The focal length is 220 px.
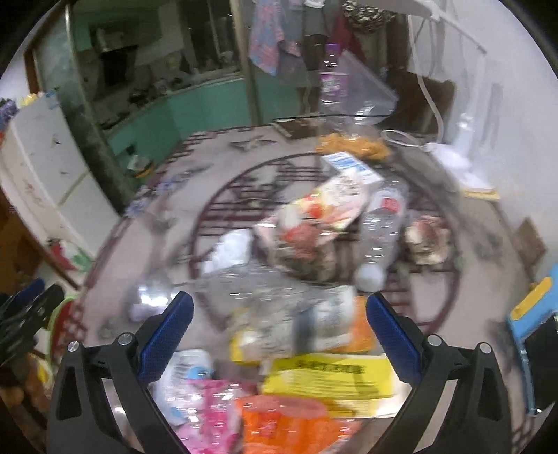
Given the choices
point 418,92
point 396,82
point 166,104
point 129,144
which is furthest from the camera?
point 166,104

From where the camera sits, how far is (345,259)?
26.2 cm

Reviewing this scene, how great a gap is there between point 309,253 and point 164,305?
199 millimetres

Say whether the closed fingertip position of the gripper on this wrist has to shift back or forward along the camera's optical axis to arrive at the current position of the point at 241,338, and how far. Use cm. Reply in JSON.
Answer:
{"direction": "forward", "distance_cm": 3.4}

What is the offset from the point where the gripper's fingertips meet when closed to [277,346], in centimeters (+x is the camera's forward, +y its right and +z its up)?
(2.1, -0.3, -4.9)

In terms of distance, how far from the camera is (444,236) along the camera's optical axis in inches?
8.35

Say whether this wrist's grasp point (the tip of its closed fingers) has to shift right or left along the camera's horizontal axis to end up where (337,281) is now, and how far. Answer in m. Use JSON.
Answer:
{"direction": "right", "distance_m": 0.067}

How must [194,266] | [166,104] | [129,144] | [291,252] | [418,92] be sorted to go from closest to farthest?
[291,252] < [194,266] < [418,92] < [129,144] < [166,104]

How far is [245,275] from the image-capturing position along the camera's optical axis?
21.9 centimetres

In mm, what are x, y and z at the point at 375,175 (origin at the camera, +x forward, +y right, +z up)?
(310, 153, 96)

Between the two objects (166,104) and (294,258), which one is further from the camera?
(166,104)

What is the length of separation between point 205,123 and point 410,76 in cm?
246.4

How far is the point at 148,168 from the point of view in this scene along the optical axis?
1675 mm

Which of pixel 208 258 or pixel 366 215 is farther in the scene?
pixel 208 258

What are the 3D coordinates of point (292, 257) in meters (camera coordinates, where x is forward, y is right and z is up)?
(0.205, 0.012, -0.021)

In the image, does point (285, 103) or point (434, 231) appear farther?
point (285, 103)

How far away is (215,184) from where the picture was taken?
41.5 cm

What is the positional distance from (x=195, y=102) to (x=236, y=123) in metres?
0.60

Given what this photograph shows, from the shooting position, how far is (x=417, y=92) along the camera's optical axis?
0.55m

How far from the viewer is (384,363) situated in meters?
0.14

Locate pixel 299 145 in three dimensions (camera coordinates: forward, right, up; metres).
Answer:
(0.492, 0.049, 0.221)

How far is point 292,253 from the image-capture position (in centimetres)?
20.2

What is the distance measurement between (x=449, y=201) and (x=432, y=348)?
0.38 m

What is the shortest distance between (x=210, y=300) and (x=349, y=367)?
0.18m

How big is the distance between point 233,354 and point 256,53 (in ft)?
3.56

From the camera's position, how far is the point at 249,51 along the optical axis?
73.0 centimetres

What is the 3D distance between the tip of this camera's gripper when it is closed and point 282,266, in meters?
0.09
